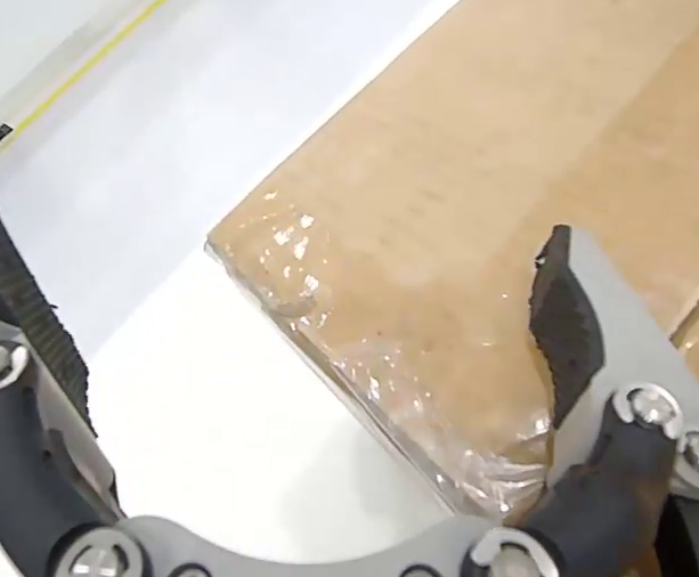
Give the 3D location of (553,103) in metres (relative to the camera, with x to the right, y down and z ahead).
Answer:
(0.050, -0.045, 0.133)

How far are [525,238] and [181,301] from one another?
31.6 centimetres

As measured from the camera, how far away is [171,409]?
34.4cm

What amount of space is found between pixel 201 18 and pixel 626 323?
8.695ft

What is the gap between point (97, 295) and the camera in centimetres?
156.9

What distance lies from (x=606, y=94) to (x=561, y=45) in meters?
0.02

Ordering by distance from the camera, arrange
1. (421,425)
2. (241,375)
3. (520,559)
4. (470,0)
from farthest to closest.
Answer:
1. (241,375)
2. (470,0)
3. (421,425)
4. (520,559)

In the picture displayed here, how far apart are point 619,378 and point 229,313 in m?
0.31

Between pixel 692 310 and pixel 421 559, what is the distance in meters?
0.07

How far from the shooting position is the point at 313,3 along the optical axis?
2.04 m

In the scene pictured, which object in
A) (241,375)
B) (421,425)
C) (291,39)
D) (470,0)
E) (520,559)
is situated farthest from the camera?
(291,39)

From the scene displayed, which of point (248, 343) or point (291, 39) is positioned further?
point (291, 39)

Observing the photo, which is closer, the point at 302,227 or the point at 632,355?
the point at 632,355

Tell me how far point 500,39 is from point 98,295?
1617 millimetres

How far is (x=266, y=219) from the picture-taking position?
0.14m

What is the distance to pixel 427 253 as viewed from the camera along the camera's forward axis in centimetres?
12.3

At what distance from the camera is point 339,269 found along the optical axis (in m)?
0.13

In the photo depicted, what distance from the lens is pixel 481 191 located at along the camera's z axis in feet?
0.42

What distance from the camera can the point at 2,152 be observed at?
2.29 meters

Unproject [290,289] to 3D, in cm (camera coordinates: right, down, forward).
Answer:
(-1.4, 0.0, 12.9)

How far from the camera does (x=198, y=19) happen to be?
2318 mm

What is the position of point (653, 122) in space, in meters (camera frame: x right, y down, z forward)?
(0.067, -0.037, 0.121)

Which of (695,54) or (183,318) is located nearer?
(695,54)
